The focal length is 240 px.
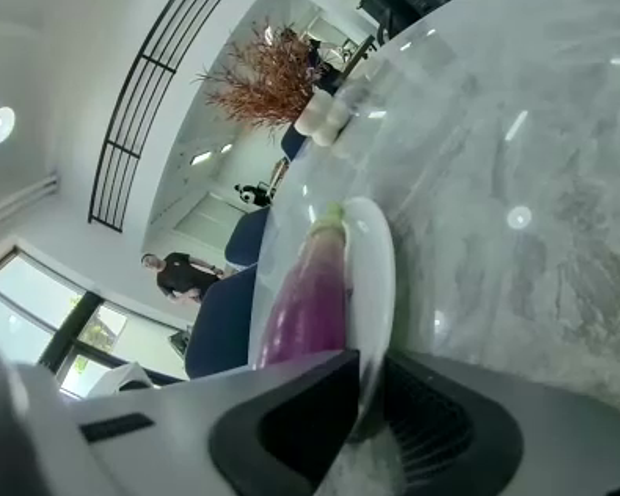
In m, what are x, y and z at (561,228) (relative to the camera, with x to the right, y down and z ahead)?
(0.089, -0.007, 0.054)

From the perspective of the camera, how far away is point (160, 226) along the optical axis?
5068mm

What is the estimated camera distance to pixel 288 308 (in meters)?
0.138

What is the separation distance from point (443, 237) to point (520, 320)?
2.35 inches

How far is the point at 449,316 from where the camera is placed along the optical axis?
89 millimetres

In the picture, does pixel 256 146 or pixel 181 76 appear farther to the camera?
pixel 256 146

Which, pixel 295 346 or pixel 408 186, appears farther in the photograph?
pixel 408 186

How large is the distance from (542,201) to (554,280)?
1.35 inches

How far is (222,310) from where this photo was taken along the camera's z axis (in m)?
0.589

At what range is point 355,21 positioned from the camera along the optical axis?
2808 millimetres

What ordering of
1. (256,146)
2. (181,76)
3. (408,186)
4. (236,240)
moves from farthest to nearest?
(256,146)
(181,76)
(236,240)
(408,186)

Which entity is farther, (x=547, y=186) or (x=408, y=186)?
(x=408, y=186)

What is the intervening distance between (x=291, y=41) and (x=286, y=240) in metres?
0.351

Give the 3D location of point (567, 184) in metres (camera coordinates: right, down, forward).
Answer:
(0.097, -0.025, 0.055)

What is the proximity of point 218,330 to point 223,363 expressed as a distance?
0.295 ft

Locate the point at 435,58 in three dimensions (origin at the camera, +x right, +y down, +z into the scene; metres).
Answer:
(0.135, -0.227, 0.205)

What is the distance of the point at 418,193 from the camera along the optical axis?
14.3 centimetres

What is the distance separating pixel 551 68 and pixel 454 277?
138mm

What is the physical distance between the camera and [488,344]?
6.8 centimetres

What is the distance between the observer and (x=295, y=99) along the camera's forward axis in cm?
38.6

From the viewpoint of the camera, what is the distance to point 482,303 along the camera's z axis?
76mm

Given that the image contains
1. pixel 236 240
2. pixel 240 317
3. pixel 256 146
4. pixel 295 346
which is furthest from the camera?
pixel 256 146

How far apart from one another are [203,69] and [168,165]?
1714 millimetres
